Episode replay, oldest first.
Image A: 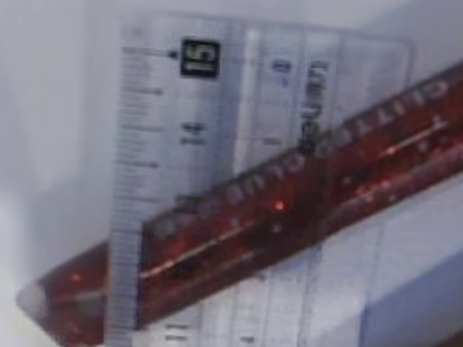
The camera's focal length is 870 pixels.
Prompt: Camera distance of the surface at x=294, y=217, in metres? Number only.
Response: 0.123

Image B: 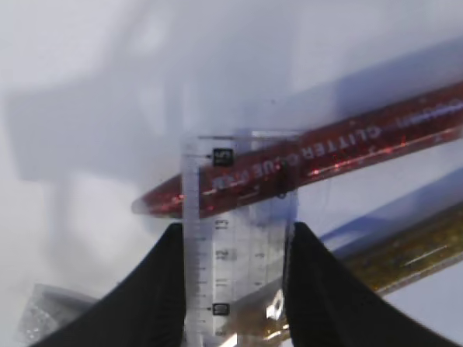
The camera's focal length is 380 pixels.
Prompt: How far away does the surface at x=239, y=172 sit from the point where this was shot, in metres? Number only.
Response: 0.102

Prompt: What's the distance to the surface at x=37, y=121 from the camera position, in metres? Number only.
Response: 0.107

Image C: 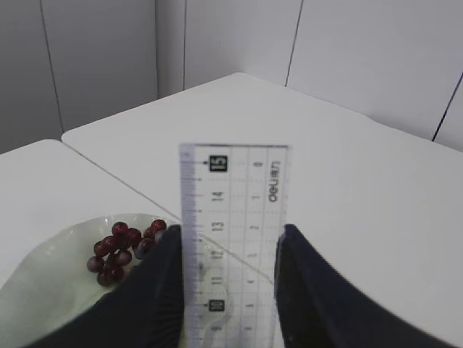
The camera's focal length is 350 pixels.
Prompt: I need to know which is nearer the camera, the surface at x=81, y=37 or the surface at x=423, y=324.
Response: surface at x=423, y=324

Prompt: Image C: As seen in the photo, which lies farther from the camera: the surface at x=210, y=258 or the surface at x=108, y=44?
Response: surface at x=108, y=44

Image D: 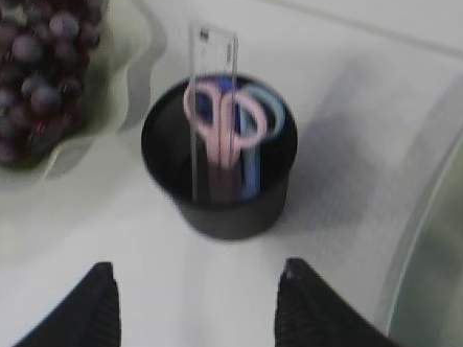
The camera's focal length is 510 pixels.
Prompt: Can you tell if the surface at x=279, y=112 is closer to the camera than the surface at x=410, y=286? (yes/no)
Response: yes

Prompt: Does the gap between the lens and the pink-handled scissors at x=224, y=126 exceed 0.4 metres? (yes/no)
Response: no

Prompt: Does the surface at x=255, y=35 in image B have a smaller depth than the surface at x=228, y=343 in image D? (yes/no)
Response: yes

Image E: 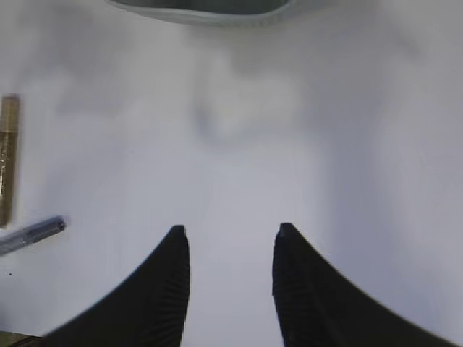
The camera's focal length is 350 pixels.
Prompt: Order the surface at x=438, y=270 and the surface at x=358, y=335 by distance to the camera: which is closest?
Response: surface at x=358, y=335

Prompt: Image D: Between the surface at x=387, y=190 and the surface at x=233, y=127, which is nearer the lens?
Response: surface at x=233, y=127

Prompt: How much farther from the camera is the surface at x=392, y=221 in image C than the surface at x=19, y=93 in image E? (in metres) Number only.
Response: 0.206

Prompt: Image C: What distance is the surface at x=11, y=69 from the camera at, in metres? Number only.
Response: 0.891

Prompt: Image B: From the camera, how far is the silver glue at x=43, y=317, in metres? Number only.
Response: 0.128

